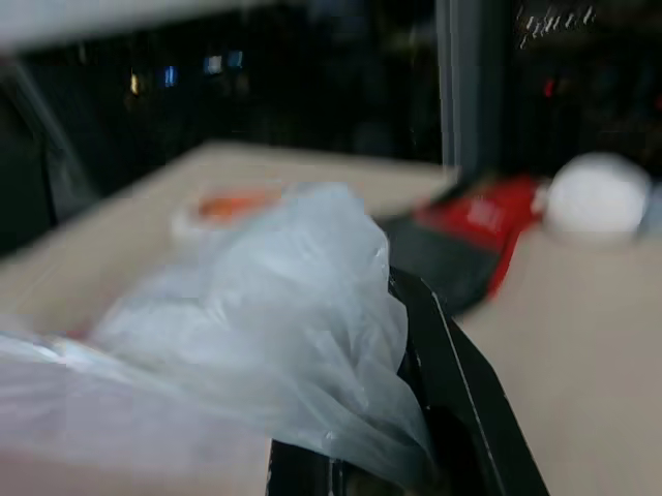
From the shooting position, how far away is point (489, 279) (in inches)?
13.70

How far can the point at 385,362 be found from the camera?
6.4 cm

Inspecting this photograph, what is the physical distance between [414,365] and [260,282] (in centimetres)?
3.4

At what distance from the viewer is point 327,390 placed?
0.198 ft

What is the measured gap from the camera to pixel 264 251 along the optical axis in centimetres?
8.3

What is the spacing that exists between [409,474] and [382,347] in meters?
0.019

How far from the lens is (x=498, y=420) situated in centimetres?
5.9

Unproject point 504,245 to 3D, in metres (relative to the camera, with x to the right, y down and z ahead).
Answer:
(0.166, -0.002, 0.377)

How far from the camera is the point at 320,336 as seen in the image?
0.216 feet

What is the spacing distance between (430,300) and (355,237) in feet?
0.066

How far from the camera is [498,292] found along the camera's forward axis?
1.157 feet

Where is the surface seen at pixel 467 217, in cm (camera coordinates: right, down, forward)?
(14.4, -3.1, 41.5)

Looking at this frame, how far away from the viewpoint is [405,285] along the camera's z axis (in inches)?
3.07

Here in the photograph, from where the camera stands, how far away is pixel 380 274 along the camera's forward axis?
0.252 ft

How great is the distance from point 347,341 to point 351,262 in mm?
18

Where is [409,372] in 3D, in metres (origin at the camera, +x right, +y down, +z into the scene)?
(0.014, 0.020, 0.066)

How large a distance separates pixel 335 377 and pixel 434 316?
0.073 ft
